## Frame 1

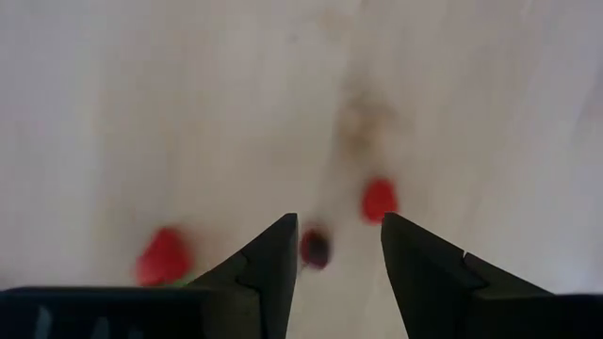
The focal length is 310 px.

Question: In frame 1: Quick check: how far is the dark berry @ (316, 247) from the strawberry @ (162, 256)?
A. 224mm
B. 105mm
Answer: B. 105mm

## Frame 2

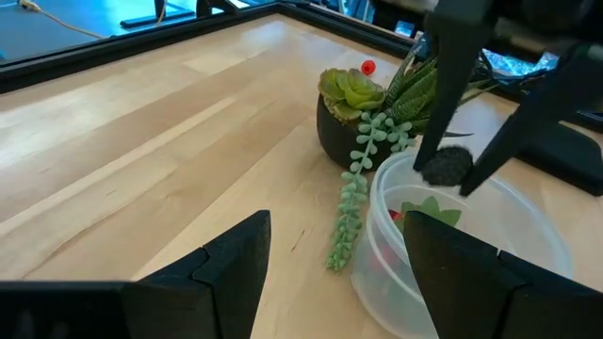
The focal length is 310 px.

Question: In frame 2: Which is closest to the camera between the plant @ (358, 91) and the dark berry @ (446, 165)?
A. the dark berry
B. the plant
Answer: A. the dark berry

